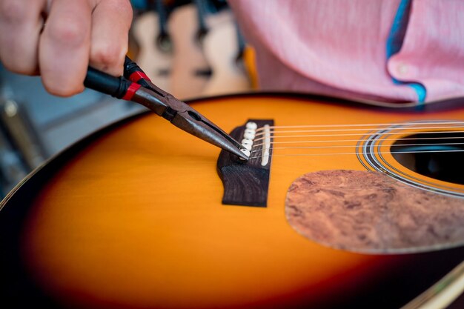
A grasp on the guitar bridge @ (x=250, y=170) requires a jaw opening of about 4.5 centimetres.
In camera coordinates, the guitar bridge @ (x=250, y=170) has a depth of 38.2 centimetres.
